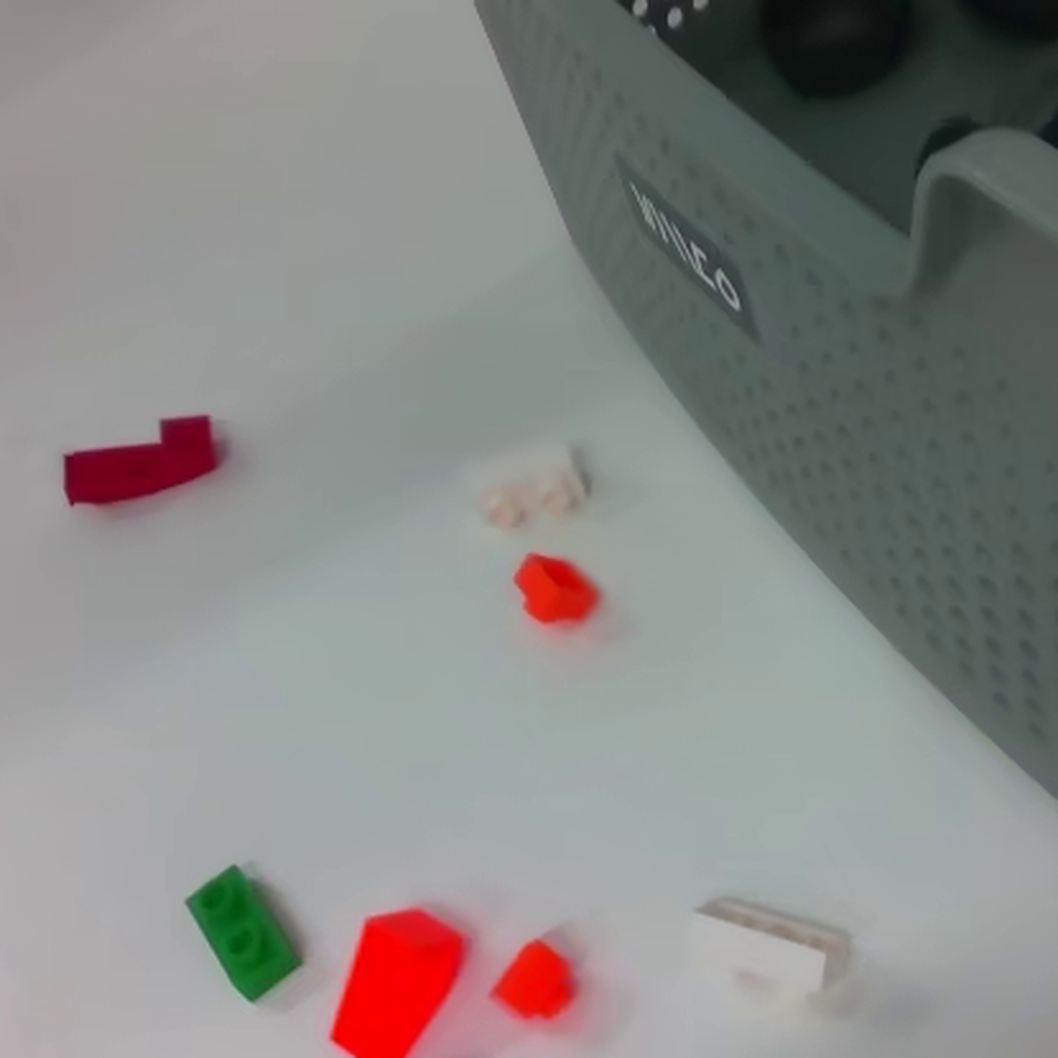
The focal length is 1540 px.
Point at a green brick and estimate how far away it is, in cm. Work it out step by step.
Location: (233, 916)
Opposite edges: (215, 952), (272, 914)
Span in the image = √((272 - 215)² + (952 - 914)²) = 69 px
Actual span ≈ 1.6 cm
Distance = focal length · actual span / span in the image = 1540 · 1.6 / 69 = 35.7 cm
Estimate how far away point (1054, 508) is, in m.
0.24
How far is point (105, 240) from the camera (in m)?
0.58
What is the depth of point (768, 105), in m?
0.50
